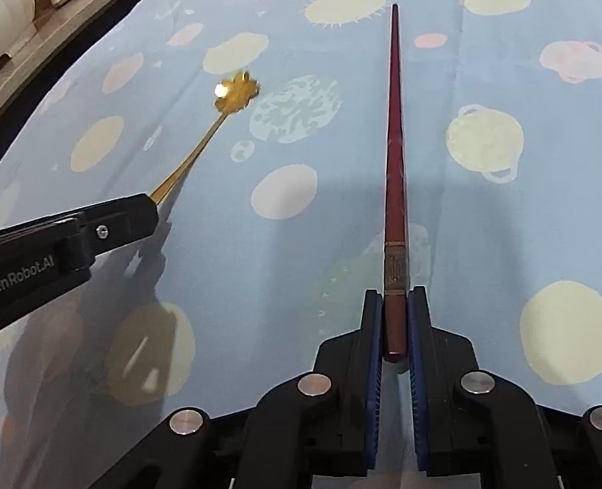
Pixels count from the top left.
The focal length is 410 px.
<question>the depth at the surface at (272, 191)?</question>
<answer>Depth: 18.5 cm.</answer>
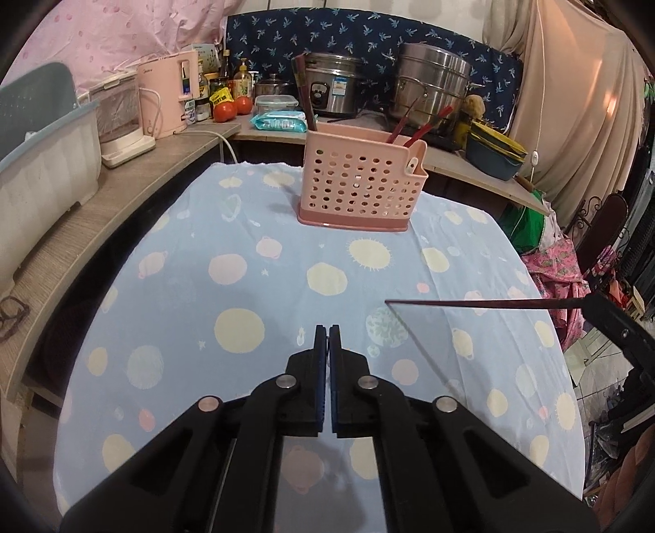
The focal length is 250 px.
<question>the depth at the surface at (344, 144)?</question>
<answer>Depth: 29.5 cm.</answer>
